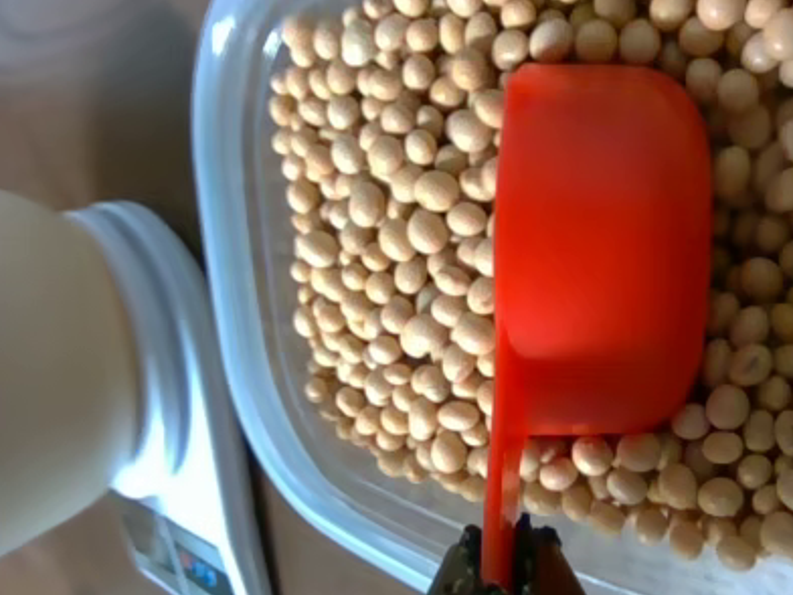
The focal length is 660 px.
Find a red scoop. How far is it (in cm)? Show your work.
Pixel: (605, 171)
Edges: (495, 323), (702, 331)
Apparent size = √((702 - 495)² + (331 - 323)²) = 207 px
Real size ≈ 3.0 cm
Depth = focal length · real size / apparent size = 660 · 3.0 / 207 = 9.6 cm
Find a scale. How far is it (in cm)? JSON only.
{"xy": [183, 480], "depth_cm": 31.1}
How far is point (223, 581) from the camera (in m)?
0.313
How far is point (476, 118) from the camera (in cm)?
11.3
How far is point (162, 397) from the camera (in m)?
0.280
